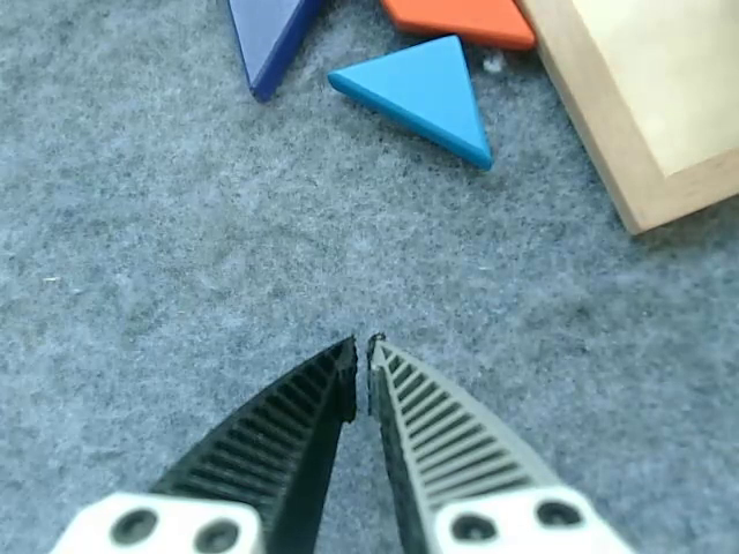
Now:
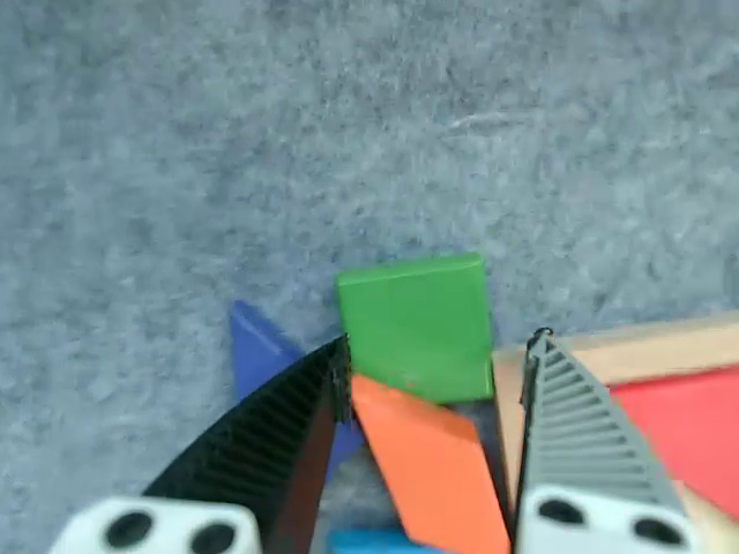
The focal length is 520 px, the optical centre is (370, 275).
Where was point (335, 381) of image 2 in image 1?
on the gripper
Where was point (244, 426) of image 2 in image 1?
on the gripper
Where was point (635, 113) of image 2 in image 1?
out of view
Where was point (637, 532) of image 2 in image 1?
on the gripper
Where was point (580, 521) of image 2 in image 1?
on the gripper
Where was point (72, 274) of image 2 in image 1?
out of view
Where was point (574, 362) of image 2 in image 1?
on the gripper
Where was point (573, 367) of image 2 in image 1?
on the gripper
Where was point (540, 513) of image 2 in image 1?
on the gripper
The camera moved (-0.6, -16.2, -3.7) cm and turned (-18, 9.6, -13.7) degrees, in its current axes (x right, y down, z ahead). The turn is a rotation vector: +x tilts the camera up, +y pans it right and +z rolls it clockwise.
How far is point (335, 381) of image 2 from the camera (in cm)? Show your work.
Same point in image 1: it moves with the camera, so can't triangulate
Depth by eye ≈ 11.5 cm
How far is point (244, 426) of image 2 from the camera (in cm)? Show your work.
Same point in image 1: it moves with the camera, so can't triangulate
Depth by eye ≈ 9.4 cm
